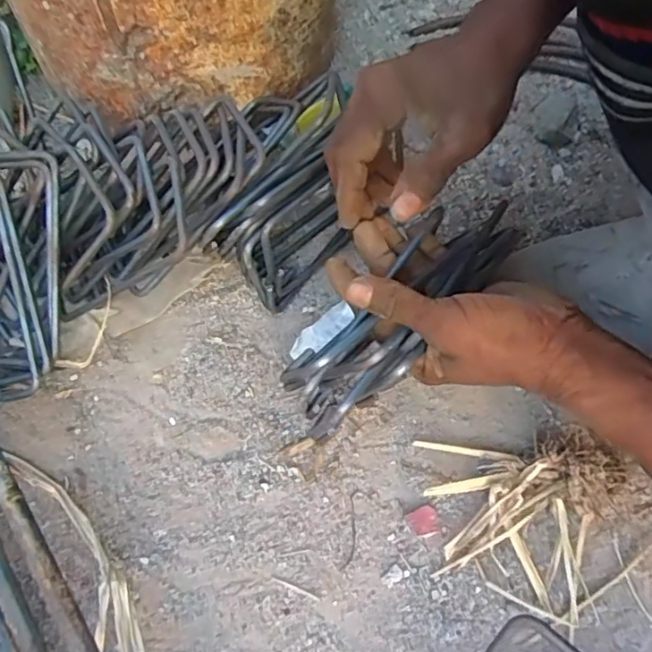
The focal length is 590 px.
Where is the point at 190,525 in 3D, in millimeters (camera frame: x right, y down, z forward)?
(-83, 122, 370)

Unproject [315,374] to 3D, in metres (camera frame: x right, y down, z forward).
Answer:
(-0.008, 0.033, 0.411)

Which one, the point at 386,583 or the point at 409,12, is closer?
the point at 386,583

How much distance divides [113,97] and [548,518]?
1.397ft

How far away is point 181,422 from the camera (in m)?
0.40

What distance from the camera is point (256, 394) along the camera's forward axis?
1.348 feet

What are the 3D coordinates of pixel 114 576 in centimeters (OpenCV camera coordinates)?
(-11.4, 13.4, 32.4)

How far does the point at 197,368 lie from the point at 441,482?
179mm

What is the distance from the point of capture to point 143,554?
361mm

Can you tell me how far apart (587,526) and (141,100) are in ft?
1.39

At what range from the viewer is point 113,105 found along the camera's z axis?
45.7cm

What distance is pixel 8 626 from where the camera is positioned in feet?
1.04

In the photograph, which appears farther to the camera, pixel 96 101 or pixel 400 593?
pixel 96 101

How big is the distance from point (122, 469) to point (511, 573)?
24.4cm

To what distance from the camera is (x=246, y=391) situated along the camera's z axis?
412 mm

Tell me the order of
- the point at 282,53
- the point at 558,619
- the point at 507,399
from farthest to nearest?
the point at 282,53 → the point at 507,399 → the point at 558,619

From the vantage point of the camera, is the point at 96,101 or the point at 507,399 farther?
the point at 96,101

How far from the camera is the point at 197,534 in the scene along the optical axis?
36.8 centimetres

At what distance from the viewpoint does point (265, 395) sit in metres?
0.41

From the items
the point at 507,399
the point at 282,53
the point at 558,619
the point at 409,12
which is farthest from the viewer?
the point at 409,12

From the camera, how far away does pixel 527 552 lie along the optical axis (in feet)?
1.19

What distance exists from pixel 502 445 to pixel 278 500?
14.3cm

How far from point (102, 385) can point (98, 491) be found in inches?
2.90
